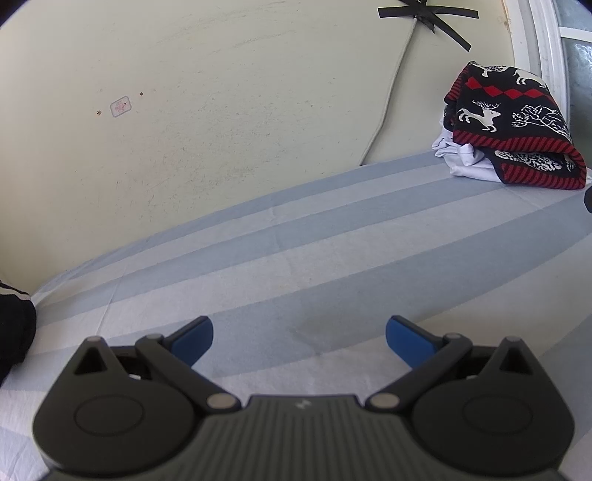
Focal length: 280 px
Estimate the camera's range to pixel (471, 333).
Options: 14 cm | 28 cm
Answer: 14 cm
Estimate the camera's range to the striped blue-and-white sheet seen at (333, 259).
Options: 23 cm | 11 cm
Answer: 23 cm
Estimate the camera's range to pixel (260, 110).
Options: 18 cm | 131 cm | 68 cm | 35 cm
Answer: 35 cm
